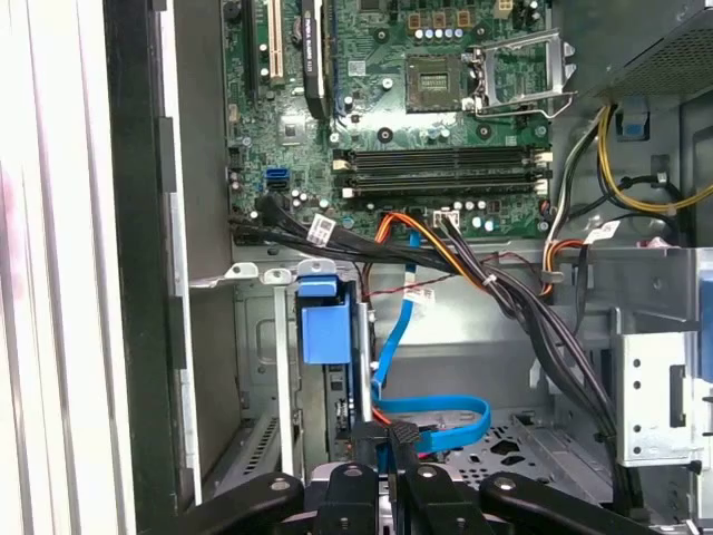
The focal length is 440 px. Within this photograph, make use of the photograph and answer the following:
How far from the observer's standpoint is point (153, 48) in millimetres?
183

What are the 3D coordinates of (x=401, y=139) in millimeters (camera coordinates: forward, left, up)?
(338, -36, 103)

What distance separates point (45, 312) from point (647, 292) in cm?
43.6

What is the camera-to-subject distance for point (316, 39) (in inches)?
10.47

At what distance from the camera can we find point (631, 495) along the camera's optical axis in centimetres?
21.9

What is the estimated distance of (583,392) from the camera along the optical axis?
0.766ft

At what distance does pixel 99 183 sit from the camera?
0.361 metres

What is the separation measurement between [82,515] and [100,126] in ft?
1.076

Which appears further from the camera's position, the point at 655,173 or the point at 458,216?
the point at 655,173

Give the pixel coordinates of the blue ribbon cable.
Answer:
(455,436)

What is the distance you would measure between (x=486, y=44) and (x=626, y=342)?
0.249 m

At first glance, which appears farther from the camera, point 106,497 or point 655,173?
point 106,497

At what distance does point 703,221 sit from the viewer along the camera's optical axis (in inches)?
12.67

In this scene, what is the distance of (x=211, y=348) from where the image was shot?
0.938 feet

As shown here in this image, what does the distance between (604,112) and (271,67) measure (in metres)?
0.248

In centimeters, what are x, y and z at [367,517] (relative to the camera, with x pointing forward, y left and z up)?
(9.4, -0.3, -5.2)

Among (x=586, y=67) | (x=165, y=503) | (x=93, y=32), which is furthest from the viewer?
(x=93, y=32)

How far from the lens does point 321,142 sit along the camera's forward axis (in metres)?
0.338
